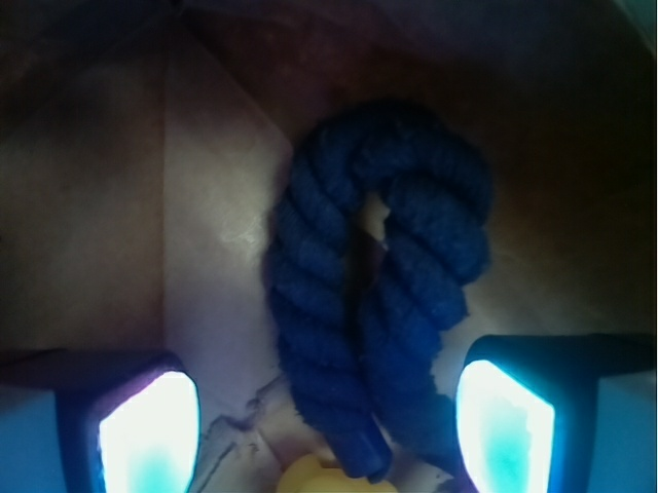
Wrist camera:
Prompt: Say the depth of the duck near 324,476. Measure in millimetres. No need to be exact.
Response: 81

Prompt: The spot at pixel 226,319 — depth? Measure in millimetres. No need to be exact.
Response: 83

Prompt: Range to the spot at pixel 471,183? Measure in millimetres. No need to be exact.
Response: 62

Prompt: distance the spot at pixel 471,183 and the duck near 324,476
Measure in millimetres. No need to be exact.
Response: 76

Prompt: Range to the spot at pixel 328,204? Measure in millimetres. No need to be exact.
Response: 71

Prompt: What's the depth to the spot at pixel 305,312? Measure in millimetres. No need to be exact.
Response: 75

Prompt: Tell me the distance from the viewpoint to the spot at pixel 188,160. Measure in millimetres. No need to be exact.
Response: 80

